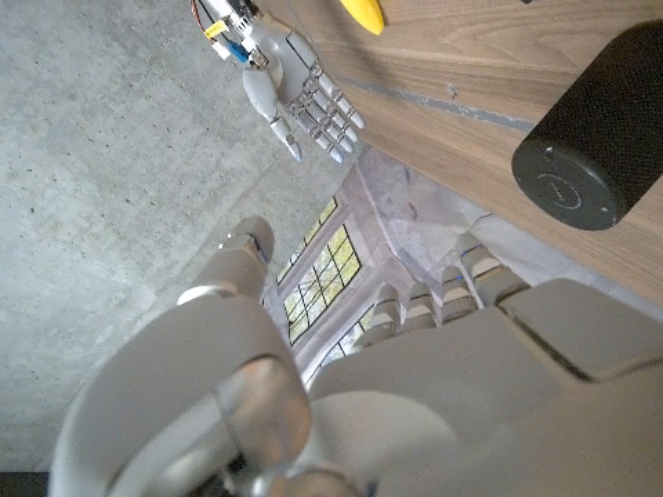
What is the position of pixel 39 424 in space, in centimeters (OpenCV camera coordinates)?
(-92.3, 51.9, 107.0)

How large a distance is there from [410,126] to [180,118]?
1.997ft

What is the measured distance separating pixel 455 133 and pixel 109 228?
90.5cm

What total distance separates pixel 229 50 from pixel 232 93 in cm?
48.3

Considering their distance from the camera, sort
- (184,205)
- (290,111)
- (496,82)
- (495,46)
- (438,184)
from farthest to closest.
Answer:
(184,205) > (438,184) > (290,111) > (496,82) > (495,46)

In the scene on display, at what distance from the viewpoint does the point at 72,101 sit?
763 millimetres

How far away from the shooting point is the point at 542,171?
0.654ft

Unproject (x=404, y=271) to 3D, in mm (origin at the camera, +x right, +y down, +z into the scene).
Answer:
(166, 48, 683)

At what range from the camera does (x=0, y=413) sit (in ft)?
3.307

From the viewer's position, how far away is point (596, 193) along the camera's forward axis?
0.568ft

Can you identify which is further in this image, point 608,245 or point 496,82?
point 608,245

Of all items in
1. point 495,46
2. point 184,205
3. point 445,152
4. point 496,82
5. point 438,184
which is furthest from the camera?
point 184,205

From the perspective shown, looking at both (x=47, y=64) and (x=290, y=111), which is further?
(x=47, y=64)

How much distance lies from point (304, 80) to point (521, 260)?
457 mm

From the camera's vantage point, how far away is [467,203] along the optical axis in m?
0.654

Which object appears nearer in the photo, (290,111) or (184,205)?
(290,111)

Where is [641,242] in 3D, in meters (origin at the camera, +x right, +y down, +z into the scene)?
(0.354, -0.007, 0.317)

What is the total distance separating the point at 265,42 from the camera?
0.434 metres

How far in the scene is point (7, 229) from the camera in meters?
0.820

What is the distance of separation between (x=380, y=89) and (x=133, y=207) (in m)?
0.725

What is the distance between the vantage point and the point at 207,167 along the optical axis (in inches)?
36.58

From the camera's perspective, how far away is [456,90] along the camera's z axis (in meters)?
0.393

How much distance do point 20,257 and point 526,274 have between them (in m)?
1.166
